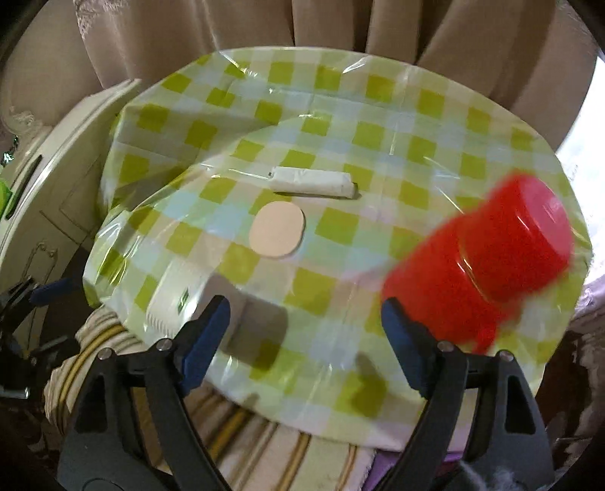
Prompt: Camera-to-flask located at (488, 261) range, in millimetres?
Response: 122 millimeters

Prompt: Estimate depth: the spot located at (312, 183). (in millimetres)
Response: 361 millimeters

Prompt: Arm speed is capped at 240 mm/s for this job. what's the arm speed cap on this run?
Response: The arm speed is capped at 240 mm/s.

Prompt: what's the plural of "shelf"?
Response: The plural of "shelf" is "shelves".

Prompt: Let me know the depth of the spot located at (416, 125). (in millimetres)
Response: 394 millimeters

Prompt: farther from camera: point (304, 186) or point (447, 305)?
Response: Point (304, 186)

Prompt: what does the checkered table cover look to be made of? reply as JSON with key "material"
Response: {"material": "plastic"}

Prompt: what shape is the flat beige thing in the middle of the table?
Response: roughly round, a flat disc

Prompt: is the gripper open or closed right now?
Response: open

